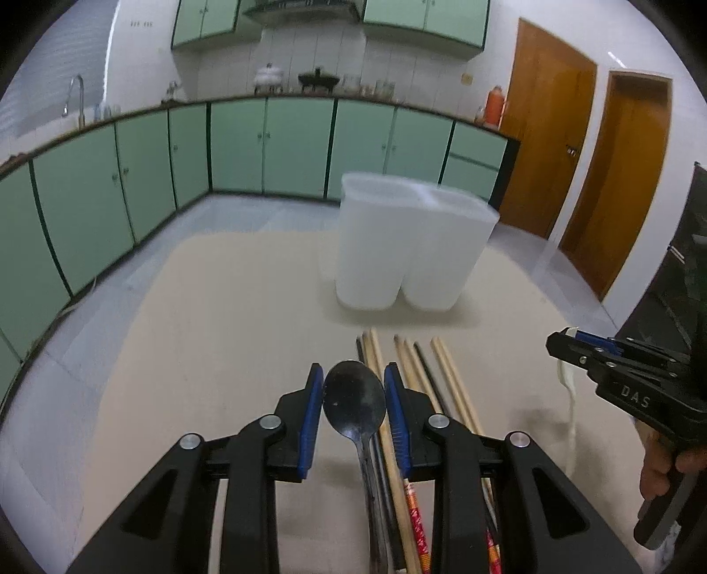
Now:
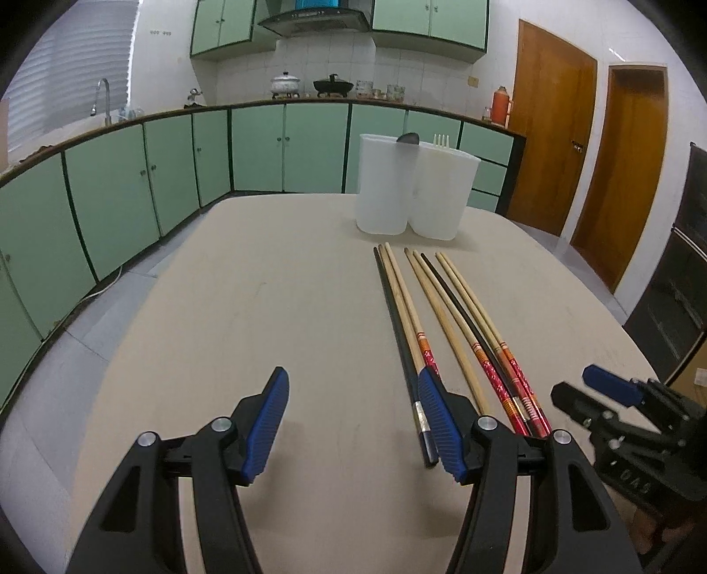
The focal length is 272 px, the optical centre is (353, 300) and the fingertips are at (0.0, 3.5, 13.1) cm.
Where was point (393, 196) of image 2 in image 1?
[383, 261]
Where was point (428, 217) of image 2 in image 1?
[424, 282]
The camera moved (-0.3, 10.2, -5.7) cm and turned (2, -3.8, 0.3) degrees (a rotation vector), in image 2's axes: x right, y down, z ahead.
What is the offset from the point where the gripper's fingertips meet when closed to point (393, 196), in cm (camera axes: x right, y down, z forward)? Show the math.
Same point in image 1: (383, 261)
Lens distortion: too large to triangulate
Estimated depth ≈ 30.8 cm
Right of the camera ≈ 4.8 cm
Down from the camera ≈ -12.5 cm
From the fingertips = (right, down, depth) - fingertips = (4.8, -12.5, 30.8) - (0.0, 3.5, 13.1) = (4.8, -16.0, 17.7) cm
If I closed now, would that point be between the fingertips? no
